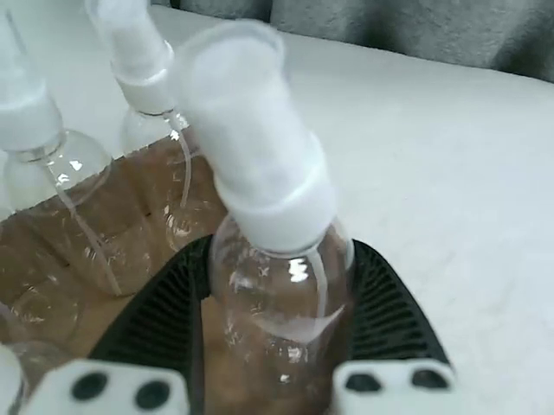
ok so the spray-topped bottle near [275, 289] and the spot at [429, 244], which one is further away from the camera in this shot The spot at [429, 244].
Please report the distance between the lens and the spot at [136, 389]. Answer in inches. About 2.8 inches.
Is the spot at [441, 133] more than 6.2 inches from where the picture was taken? Yep.
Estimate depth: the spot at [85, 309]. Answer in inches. About 8.6 inches.
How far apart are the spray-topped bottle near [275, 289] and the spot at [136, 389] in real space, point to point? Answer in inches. About 1.9 inches.
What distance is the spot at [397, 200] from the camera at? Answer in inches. About 11.2 inches.
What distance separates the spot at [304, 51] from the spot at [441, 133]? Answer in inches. About 6.3 inches.
